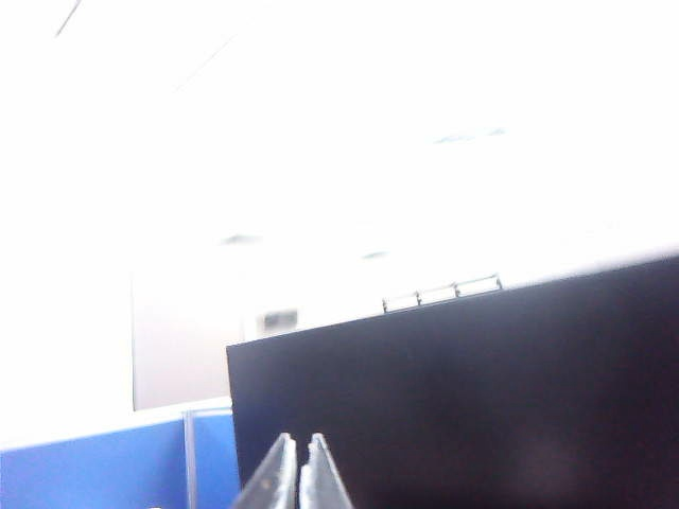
<question>Camera-wise, the spot at (98, 400) or the spot at (514, 220), which is closer? Reply in plain English.</question>
<answer>The spot at (98, 400), I think.</answer>
<question>What distance is there between the spot at (219, 459) and the spot at (526, 468)? Measure in m. No need to be exact. Reply in plain English.</question>
<answer>I get 0.7 m.</answer>
<question>Find the difference in distance from the camera, the spot at (219, 459) versus the spot at (526, 468). Measure in m. No need to be exact. Reply in plain English.</question>
<answer>Around 0.5 m, I think.</answer>
